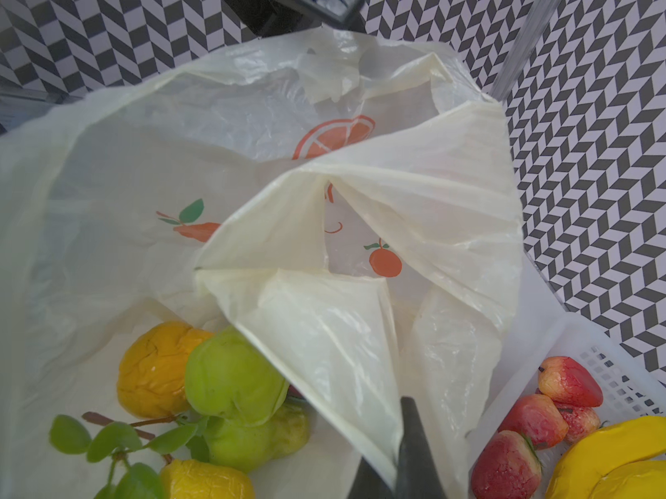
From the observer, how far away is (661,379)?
0.321 m

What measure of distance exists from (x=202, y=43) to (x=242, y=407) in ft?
1.831

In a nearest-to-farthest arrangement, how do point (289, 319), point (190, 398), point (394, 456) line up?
point (394, 456) < point (289, 319) < point (190, 398)

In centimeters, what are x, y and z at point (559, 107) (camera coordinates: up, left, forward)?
(26.6, -44.7, 49.0)

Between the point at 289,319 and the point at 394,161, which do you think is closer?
the point at 289,319

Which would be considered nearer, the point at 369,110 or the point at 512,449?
the point at 369,110

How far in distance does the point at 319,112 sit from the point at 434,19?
0.537 metres

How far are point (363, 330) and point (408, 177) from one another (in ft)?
0.204

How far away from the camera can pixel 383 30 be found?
530mm

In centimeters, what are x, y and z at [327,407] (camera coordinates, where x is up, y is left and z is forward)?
(-3.9, 0.1, 7.3)

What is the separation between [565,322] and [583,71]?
0.458 metres

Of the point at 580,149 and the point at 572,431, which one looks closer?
the point at 572,431

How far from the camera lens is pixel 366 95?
153 mm

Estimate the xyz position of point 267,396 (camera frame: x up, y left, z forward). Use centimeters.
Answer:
(-9.4, 4.2, 19.4)

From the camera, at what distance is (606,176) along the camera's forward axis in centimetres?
41.0

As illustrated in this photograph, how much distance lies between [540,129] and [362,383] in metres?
0.684

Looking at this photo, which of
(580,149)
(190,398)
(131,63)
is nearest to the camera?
(190,398)

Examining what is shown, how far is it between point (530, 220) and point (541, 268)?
10.3cm

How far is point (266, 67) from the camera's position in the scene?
0.146 meters

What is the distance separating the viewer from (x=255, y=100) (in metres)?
0.151

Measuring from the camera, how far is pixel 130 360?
24.0 cm

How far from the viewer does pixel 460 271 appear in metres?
0.131

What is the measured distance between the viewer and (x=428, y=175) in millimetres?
118
